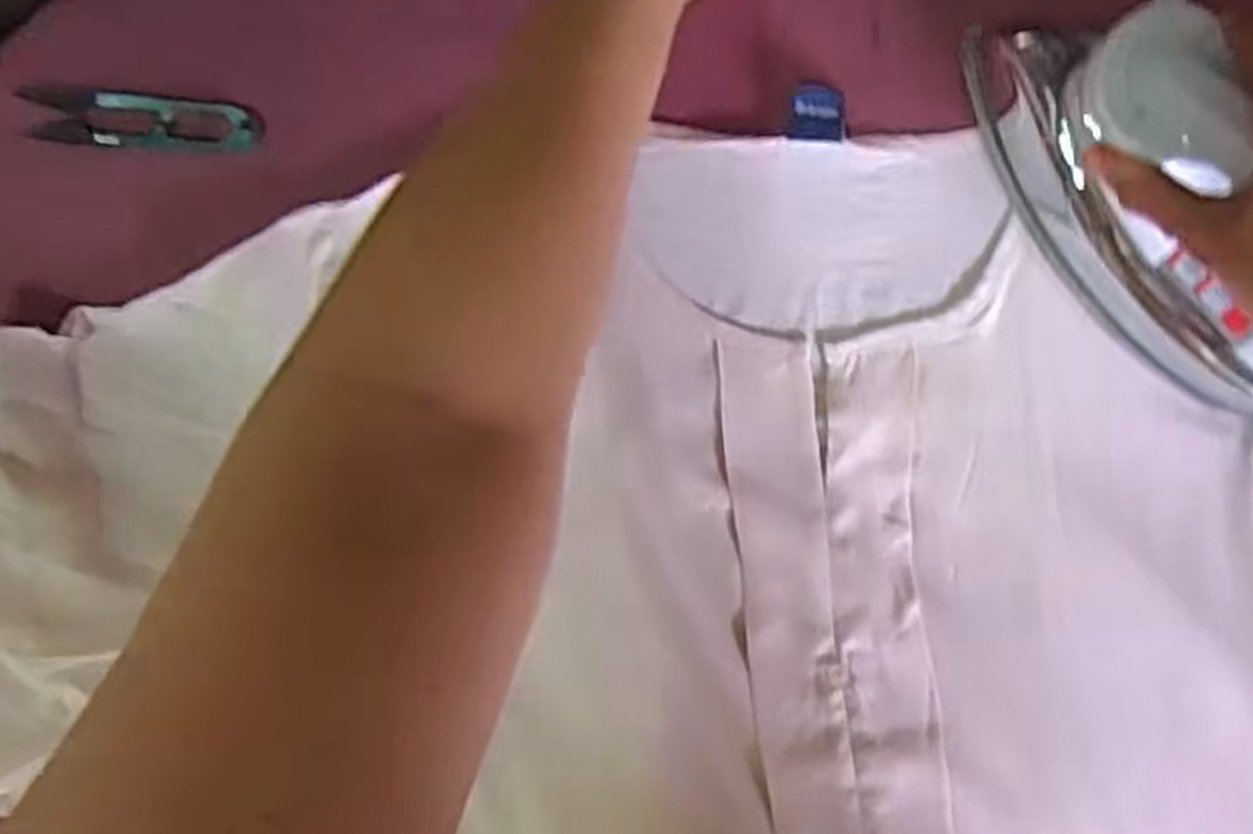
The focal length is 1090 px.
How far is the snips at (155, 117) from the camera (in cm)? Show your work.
Endpoints: (18, 97), (260, 116)
Actual size ≈ 10.5 cm
Apparent size = sqrt((260 - 18)^2 + (116 - 97)^2) = 243 px
Distance = focal length * actual size / apparent size = 1090 * 10.5 / 243 = 47.1 cm
